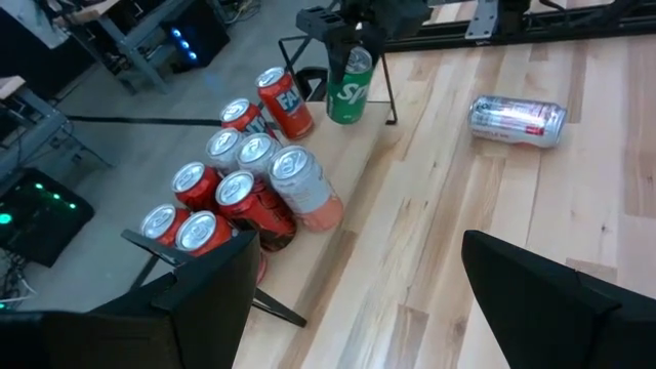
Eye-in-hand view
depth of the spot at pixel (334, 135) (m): 0.60
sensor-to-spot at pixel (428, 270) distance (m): 0.44
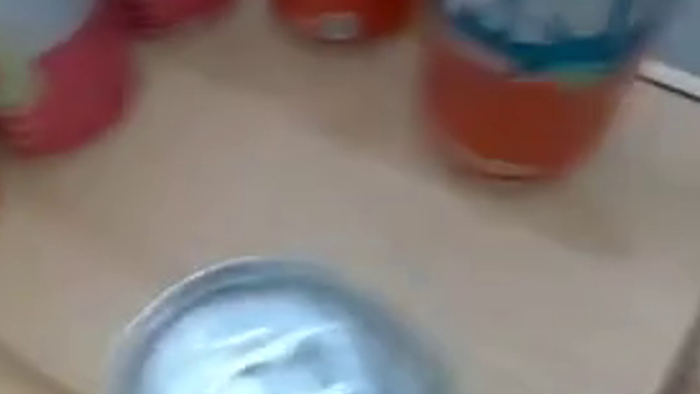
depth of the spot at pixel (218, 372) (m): 0.13
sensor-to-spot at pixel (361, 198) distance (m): 0.30
